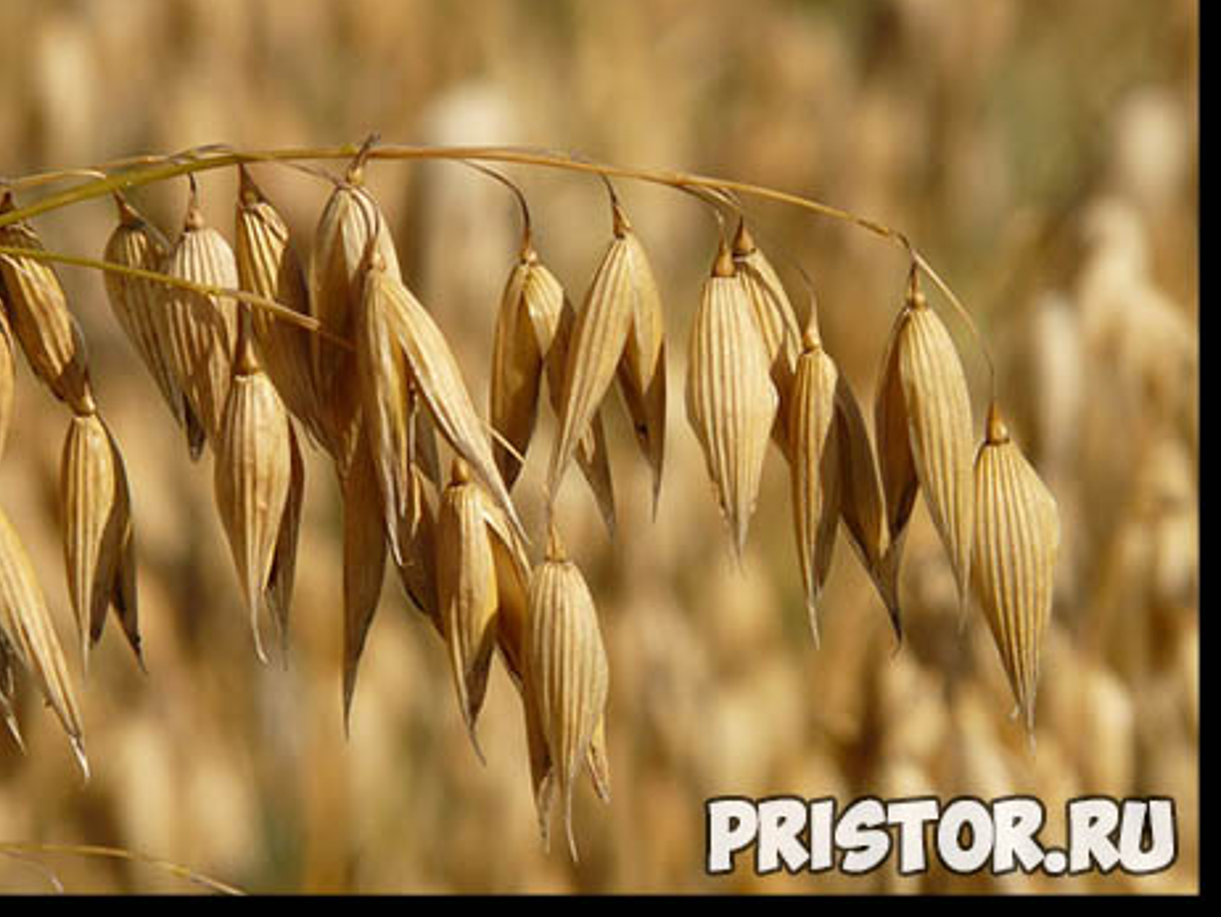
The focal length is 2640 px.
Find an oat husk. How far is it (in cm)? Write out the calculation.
Pixel: (926, 434)
Edges: (915, 268), (960, 603)
Span in the image = √((960 − 915)² + (603 − 268)²) = 338 px
Real span ≈ 2.3 cm
Distance from the camera = focal length × real span ÷ span in the image = 2640 × 2.3 ÷ 338 = 18.0 cm
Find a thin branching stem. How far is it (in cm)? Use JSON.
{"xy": [244, 157], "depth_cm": 16.1}
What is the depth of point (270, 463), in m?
0.178
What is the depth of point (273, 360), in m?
0.181
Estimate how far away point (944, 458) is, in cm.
18.2
